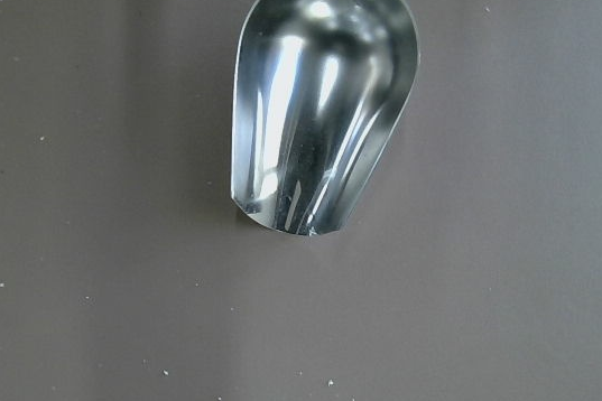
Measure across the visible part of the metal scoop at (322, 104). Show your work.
True size ≈ 9.3 cm
Edge pixels: (234, 100), (403, 108)
Size in the image = sqrt((403 - 234)^2 + (108 - 100)^2) = 169 px
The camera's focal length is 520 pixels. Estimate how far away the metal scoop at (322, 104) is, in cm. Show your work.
Distance = focal length * true size / size in the image = 520 * 9.3 / 169 = 28.6 cm
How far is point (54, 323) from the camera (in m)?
0.327
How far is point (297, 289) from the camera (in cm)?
32.1
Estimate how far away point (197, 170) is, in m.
0.322
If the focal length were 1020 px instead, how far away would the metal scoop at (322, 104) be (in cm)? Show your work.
Distance = focal length * true size / size in the image = 1020 * 9.3 / 169 = 56.1 cm
